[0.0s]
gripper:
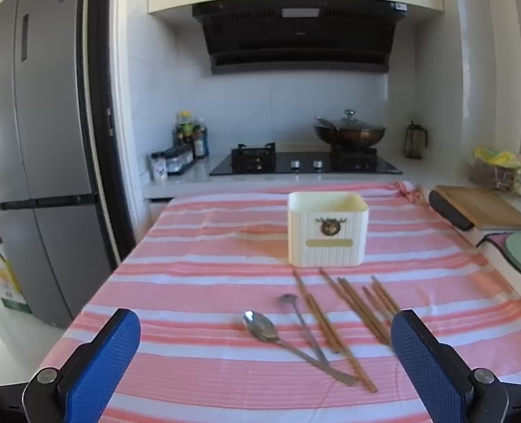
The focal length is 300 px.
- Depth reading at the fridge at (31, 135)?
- 96.6 cm, roughly.
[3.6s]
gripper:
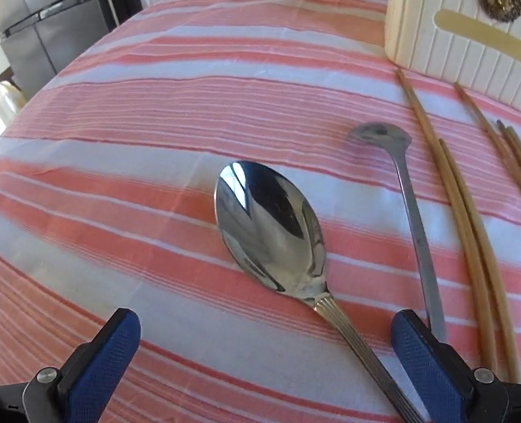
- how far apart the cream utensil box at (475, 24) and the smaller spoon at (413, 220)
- I'd say 17.7 cm.
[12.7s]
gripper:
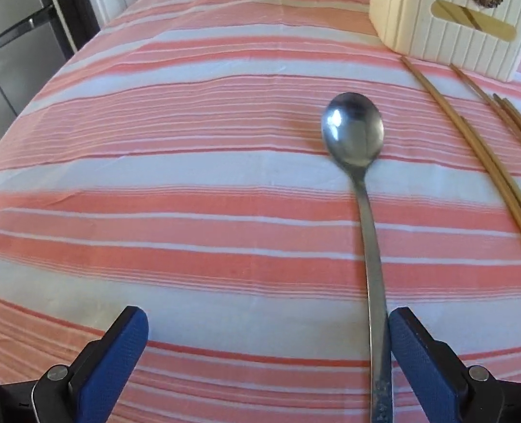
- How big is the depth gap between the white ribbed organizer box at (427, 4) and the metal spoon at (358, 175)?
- 3.0 cm.
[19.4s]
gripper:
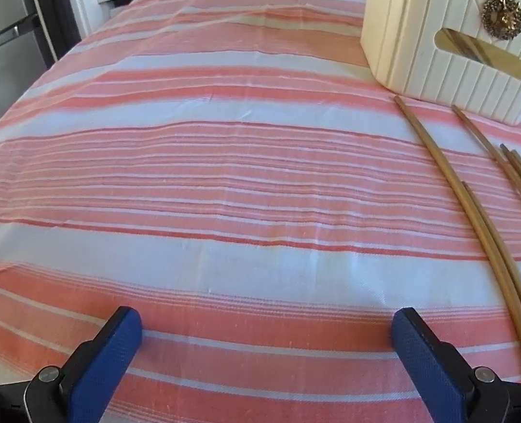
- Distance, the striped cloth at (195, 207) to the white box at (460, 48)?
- roughly 21.5 cm
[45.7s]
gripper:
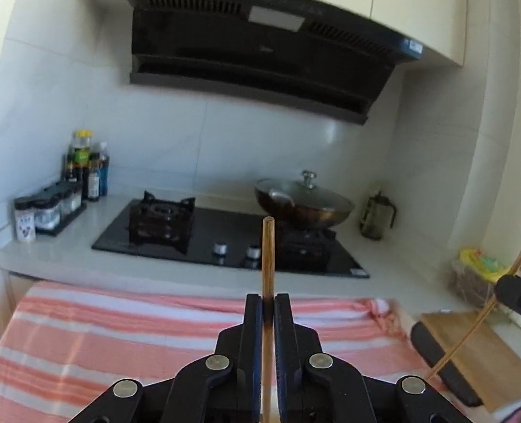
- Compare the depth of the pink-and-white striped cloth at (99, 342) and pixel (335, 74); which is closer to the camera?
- The pink-and-white striped cloth at (99, 342) sits closer.
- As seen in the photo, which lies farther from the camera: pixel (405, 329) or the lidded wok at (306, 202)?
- The lidded wok at (306, 202) is the more distant one.
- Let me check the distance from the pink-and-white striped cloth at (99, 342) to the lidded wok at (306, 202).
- Roughly 60.9 cm.
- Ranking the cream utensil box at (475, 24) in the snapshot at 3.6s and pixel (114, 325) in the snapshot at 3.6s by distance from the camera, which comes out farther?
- The cream utensil box at (475, 24) in the snapshot at 3.6s is further.
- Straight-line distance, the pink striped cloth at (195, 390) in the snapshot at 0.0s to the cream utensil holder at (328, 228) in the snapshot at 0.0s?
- 37.7 cm or so.
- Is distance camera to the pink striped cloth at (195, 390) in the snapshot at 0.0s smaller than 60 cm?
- Yes.
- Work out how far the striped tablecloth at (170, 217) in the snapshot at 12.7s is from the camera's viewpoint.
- Somewhere near 14.4 cm.
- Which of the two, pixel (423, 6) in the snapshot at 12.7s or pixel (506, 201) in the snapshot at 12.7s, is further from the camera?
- Pixel (423, 6) in the snapshot at 12.7s is the more distant one.
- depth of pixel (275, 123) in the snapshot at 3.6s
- Somewhere near 17.9 cm.
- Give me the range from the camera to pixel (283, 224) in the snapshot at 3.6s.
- It's 12.3 cm away.
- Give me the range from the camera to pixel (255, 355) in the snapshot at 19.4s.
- Its depth is about 10.0 cm.
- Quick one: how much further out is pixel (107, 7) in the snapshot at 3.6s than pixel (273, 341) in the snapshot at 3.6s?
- Roughly 51.2 cm farther from the camera.
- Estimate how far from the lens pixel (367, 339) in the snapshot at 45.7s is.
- The depth is 60.2 cm.
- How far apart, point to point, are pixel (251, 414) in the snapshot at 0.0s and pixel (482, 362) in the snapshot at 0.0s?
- Looks like 34.0 cm.
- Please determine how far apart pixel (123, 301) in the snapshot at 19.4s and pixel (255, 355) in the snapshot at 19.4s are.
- Around 6.0 cm.
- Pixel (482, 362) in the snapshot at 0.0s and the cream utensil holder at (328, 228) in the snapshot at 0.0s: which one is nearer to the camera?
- I'd say pixel (482, 362) in the snapshot at 0.0s.
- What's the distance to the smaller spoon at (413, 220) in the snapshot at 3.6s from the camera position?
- Estimated at 13.2 cm.
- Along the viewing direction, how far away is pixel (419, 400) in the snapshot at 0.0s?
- It's roughly 27.7 cm from the lens.
